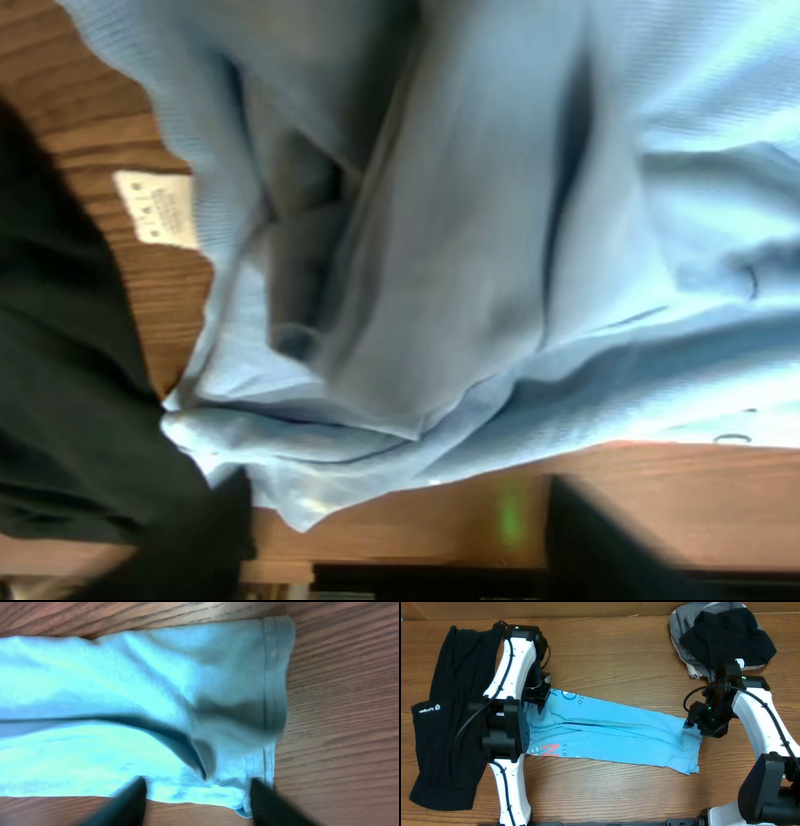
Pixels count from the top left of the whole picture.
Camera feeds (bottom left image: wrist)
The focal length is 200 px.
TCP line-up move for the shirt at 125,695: 0.06 m to the left, then 0.01 m up
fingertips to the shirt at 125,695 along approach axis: 0.09 m
